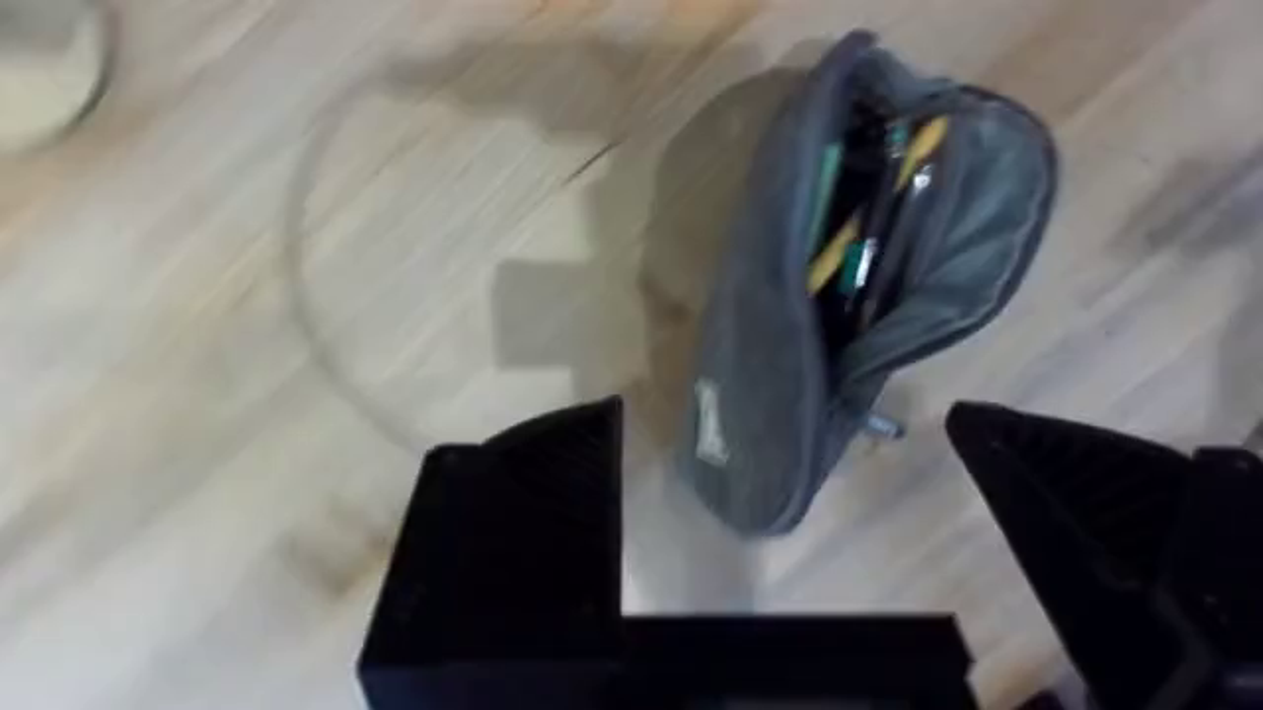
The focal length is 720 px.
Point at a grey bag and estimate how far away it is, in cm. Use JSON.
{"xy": [786, 391], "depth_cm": 29.1}
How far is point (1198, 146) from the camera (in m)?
0.373
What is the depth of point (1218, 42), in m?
0.362
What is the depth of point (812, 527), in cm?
39.6
